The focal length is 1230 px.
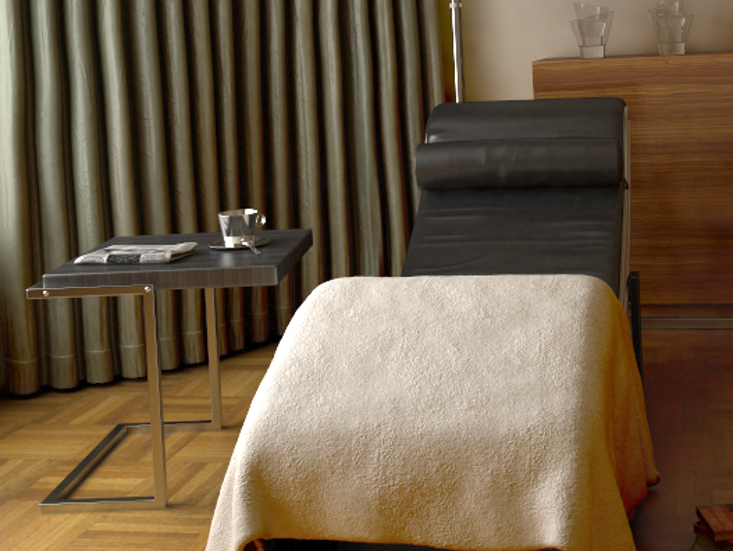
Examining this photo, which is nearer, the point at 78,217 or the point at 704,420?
the point at 704,420

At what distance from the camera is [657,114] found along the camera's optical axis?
390 centimetres

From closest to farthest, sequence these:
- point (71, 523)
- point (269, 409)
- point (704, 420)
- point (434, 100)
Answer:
1. point (269, 409)
2. point (71, 523)
3. point (704, 420)
4. point (434, 100)

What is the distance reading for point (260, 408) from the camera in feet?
7.27

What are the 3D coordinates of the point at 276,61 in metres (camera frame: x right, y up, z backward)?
(-0.30, 0.70, -4.03)

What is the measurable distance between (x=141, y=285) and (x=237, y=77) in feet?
4.68

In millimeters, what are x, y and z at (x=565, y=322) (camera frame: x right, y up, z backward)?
(364, -86, -2268)

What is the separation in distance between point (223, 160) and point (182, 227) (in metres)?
0.26

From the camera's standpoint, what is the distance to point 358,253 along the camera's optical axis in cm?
428

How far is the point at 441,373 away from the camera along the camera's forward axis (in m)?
2.20

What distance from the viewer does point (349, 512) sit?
2107 millimetres

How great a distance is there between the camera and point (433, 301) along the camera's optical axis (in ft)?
7.88

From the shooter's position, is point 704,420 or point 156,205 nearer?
point 704,420

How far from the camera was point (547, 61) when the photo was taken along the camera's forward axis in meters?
3.96

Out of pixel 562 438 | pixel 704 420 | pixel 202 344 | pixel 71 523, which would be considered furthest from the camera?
pixel 202 344

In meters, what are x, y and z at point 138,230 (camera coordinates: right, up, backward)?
(-0.69, 0.14, -3.87)

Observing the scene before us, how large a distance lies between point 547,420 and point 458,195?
4.69 feet

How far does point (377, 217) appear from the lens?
4233 millimetres

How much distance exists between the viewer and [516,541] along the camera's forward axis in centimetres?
203

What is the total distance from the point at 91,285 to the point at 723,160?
2096mm

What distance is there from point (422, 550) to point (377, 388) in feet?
1.56

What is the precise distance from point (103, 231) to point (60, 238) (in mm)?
122

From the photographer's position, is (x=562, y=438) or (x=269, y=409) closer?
(x=562, y=438)
